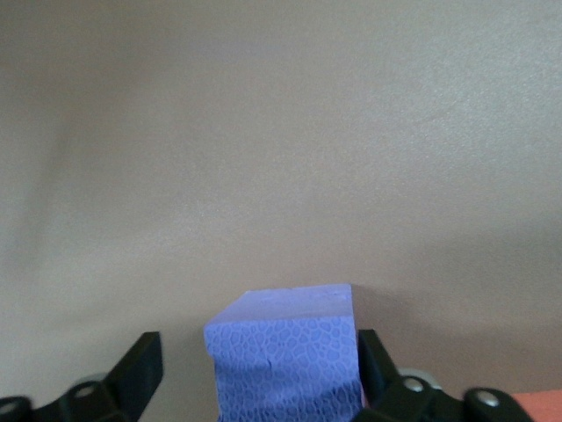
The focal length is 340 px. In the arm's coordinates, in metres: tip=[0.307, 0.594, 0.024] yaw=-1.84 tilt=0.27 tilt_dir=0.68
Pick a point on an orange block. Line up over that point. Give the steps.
Orange block: at (543, 406)
Where the gripper would land: (260, 336)
Error right in the image ≈ 0.127 m
Error up in the image ≈ -0.030 m
Image right, in the arm's axes = (cos(yaw), sin(yaw)) = (cos(-1.84), sin(-1.84)) = (-0.266, -0.964)
Image up, in the arm's axes = (-sin(yaw), cos(yaw)) = (0.964, -0.266)
Move = error right * image right + error up * image up = 0.127 * (-0.266, -0.964) + (-0.030) * (0.964, -0.266) = (-0.063, -0.114) m
Target = tip + move = (0.307, 0.594) + (-0.063, -0.114) = (0.244, 0.480) m
Distance to move = sqrt((-0.063)^2 + (-0.114)^2) = 0.130 m
Lined up before the move (within 0.02 m)? 0.130 >= 0.02, so no
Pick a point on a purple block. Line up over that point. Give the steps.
Purple block: at (282, 346)
Where the gripper would land: (260, 336)
Error right in the image ≈ 0.017 m
Error up in the image ≈ 0.006 m (as if seen from straight overhead; perspective puts the point's pixel below the landing spot)
Image right, in the arm's axes = (cos(yaw), sin(yaw)) = (cos(-1.84), sin(-1.84)) = (-0.266, -0.964)
Image up, in the arm's axes = (-sin(yaw), cos(yaw)) = (0.964, -0.266)
Move = error right * image right + error up * image up = 0.017 * (-0.266, -0.964) + 0.006 * (0.964, -0.266) = (0.001, -0.018) m
Target = tip + move = (0.307, 0.594) + (0.001, -0.018) = (0.308, 0.576) m
Distance to move = sqrt(0.001^2 + (-0.018)^2) = 0.018 m
Lined up before the move (within 0.02 m)? 0.018 < 0.02, so yes
